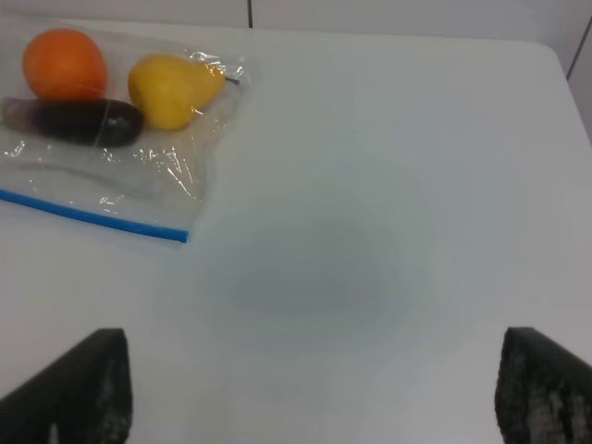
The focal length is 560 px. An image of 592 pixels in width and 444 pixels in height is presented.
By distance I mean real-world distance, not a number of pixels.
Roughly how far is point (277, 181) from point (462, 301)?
18.4cm

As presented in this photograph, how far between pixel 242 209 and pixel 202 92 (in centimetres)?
13.4

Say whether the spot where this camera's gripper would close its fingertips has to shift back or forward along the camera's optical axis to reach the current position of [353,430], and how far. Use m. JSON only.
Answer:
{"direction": "forward", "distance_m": 0.232}

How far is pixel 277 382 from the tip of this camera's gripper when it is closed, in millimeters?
265

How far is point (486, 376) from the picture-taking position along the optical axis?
37.7 centimetres

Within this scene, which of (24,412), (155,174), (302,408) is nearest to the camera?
(24,412)

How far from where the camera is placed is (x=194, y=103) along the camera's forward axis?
529mm

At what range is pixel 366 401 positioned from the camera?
0.366 m

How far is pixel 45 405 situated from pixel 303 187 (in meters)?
0.413

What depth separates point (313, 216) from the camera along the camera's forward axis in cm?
47.1

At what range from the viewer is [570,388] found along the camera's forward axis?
0.299 ft

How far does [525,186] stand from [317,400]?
0.270 m

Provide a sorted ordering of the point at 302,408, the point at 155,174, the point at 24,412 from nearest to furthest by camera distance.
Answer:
the point at 24,412
the point at 302,408
the point at 155,174

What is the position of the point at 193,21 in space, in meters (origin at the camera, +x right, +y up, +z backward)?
(-0.120, 0.233, -0.657)

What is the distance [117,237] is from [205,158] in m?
0.109

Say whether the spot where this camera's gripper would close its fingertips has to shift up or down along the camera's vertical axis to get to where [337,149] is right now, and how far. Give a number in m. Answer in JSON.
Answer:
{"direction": "up", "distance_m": 0.098}

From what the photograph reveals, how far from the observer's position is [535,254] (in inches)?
17.64

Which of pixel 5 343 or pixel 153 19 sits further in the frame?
pixel 153 19

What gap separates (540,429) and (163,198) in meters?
0.416

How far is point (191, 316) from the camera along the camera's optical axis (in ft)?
1.333

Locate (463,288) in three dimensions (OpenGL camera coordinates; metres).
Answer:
(0.126, -0.049, -0.429)

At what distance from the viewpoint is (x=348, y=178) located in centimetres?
50.0

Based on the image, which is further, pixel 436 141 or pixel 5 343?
pixel 436 141

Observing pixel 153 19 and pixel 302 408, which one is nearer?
pixel 302 408

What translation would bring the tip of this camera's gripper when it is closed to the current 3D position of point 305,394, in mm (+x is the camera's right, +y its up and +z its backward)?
(3, -82, -249)

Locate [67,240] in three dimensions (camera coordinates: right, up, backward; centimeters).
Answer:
(-18.2, -1.3, -45.0)

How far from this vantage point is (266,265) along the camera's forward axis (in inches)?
17.26
